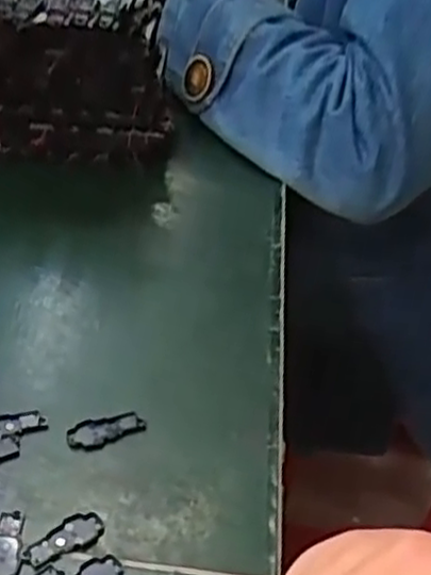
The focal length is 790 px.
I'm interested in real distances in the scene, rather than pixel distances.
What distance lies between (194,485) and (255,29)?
1.191 feet

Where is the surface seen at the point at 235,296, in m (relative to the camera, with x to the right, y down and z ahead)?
(0.011, 0.007, 0.487)

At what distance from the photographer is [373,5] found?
56.3cm

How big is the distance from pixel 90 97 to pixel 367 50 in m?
0.180

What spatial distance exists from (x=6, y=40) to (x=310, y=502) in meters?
0.983

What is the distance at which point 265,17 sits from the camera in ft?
2.015

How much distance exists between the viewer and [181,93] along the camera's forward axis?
2.088 feet

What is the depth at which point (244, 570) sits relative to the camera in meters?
0.338

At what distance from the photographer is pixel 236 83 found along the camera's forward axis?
604 millimetres

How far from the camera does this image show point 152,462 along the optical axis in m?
0.380

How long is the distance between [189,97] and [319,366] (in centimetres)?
32.2

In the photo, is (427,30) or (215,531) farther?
(427,30)

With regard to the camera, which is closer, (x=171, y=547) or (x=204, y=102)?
(x=171, y=547)

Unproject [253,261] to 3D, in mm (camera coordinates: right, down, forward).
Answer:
(22, -14, 506)

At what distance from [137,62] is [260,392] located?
0.788 ft

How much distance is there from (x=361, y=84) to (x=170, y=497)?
1.022ft

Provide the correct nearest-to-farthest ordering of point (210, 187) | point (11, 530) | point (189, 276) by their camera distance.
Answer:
point (11, 530) → point (189, 276) → point (210, 187)

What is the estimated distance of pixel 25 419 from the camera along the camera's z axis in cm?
38.7

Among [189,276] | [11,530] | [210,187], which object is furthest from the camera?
[210,187]

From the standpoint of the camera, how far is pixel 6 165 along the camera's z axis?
0.575 m

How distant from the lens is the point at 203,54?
0.633 metres

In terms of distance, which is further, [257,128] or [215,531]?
[257,128]

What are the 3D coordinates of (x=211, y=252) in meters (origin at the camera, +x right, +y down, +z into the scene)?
(-0.004, -0.020, 0.520)
